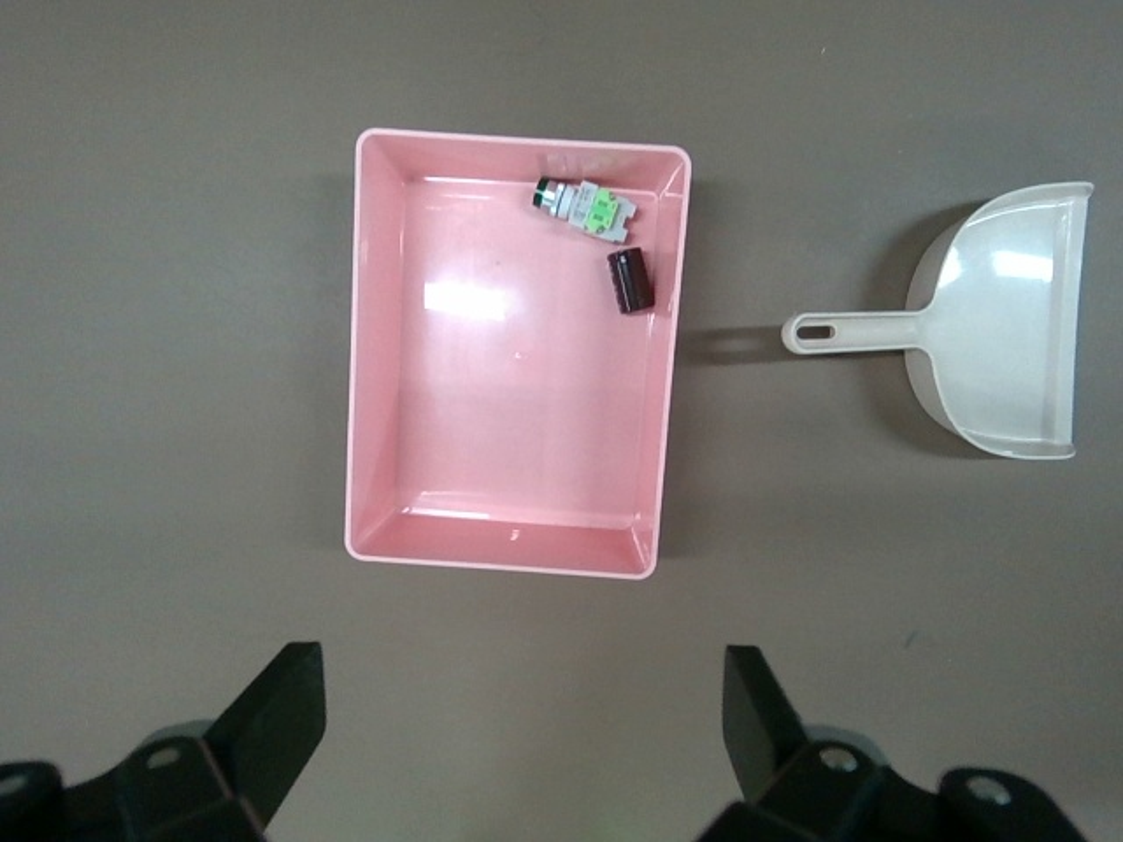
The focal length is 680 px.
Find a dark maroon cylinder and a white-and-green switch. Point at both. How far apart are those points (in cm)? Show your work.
Dark maroon cylinder: pixel (630, 283), depth ≈ 56.9 cm
White-and-green switch: pixel (583, 206), depth ≈ 56.8 cm
Difference in the image plane ≈ 7.6 cm
Depth difference = 56.9 - 56.8 = 0.1 cm
Total distance = √(difference in the image plane² + depth difference²) = √(7.6² + 0.1²) = 7.6 cm
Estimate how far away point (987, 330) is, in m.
0.593
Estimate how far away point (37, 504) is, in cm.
61.8
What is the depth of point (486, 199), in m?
0.584
